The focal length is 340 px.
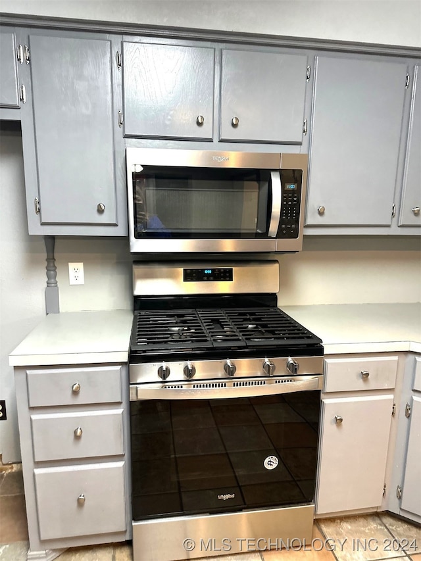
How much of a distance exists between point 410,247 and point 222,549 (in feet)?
6.25

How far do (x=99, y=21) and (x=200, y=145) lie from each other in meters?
0.60

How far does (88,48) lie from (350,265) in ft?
5.65

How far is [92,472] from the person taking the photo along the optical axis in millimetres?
1362

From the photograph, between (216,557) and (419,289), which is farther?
(419,289)

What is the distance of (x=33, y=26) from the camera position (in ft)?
4.47

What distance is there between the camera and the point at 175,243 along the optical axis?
1526mm

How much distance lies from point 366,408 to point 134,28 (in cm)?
187

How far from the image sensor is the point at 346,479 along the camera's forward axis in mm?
1549

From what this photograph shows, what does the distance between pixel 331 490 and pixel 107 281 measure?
1479mm

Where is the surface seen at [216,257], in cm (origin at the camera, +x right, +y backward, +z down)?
(3, -185, -12)

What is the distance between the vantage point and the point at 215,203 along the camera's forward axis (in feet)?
5.06

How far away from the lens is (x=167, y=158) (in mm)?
1451

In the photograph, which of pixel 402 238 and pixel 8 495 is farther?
pixel 402 238

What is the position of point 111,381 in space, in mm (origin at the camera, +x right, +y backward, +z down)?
(-379, -1314, 388)

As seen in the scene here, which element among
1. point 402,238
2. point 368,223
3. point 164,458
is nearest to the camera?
point 164,458

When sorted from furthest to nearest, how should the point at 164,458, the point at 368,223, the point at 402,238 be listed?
the point at 402,238, the point at 368,223, the point at 164,458

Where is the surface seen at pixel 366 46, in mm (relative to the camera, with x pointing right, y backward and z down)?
(704, -1548, -1055)

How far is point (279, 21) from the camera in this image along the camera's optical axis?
1452 mm

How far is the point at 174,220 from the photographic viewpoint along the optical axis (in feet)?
4.98

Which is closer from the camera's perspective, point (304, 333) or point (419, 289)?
point (304, 333)

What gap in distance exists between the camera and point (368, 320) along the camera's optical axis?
1752 millimetres

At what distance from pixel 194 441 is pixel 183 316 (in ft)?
1.83
